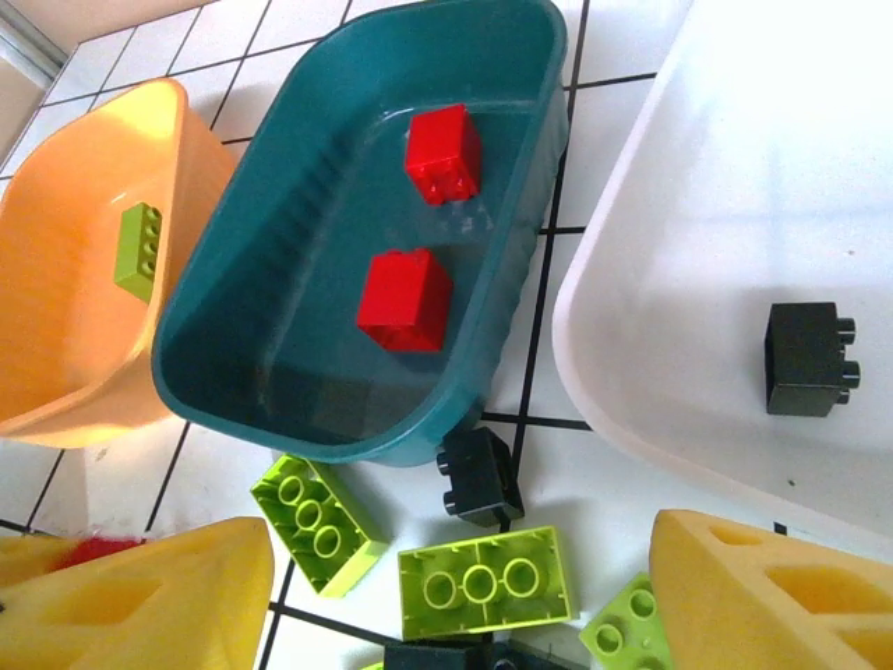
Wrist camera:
[request] On which side of the green brick at (327, 531), right or left as the camera sees it, should a brace go so it doesn't tip when the gripper pulls it sideways?
[reply] Right.
[request] If one arm comes in from the left edge of the photo and another from the right, which arm is farther from the white tray at (748, 196), left or right?
[reply] Left.
[request] For the part of the white tray at (748, 196) to be kept by the crop, which half of the frame should be trimmed off, right or left?
[reply] Left.
[request] In the unaltered camera image, is the green brick at (327, 531) to the right or left of the gripper?
[reply] Left.
